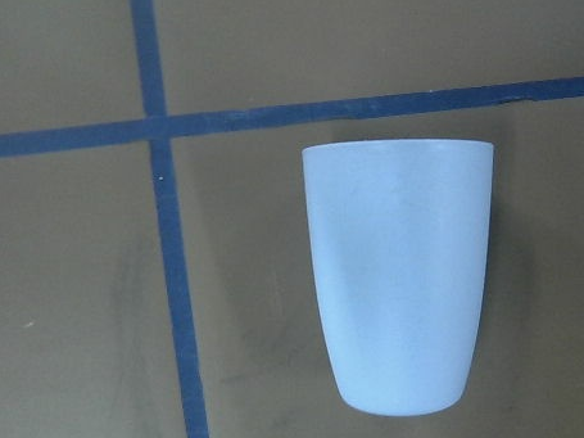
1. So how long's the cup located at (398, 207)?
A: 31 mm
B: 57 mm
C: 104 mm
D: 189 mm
C: 104 mm
